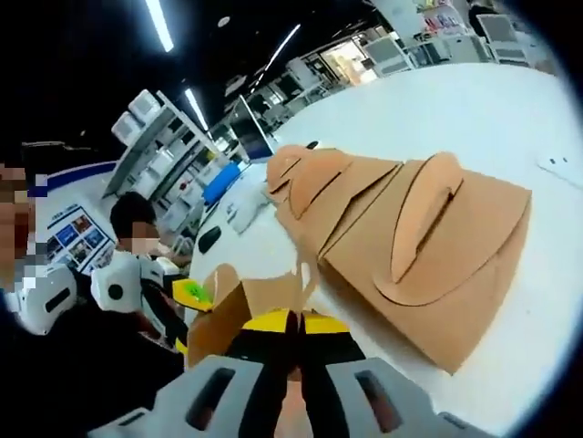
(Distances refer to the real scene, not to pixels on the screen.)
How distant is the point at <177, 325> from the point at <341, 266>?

Roughly 213 mm

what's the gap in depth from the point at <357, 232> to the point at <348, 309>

Roughly 54 mm

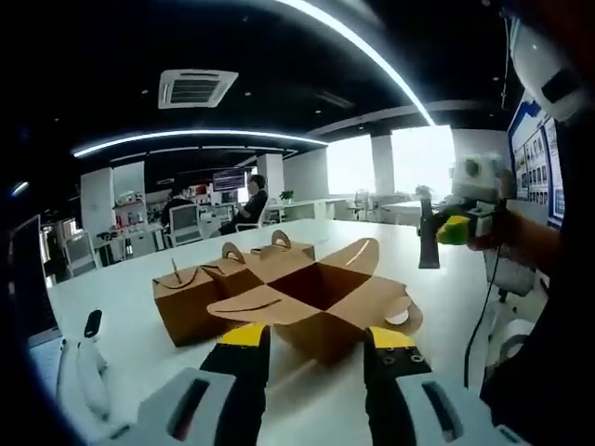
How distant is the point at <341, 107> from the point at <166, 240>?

Roughly 3796 mm

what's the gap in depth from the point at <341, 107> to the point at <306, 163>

Roughly 2467 mm

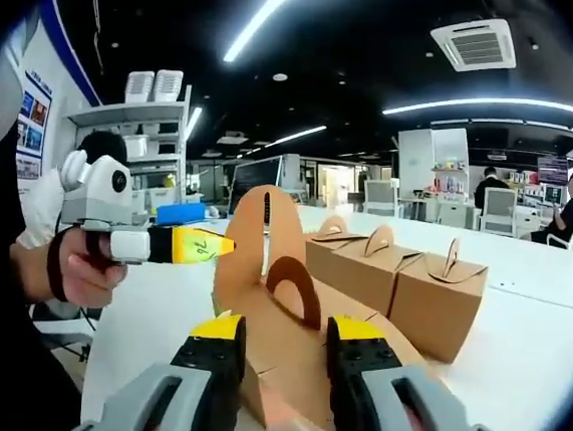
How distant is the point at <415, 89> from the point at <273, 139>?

Roughly 3631 mm

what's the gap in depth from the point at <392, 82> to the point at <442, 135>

Roughly 479 mm

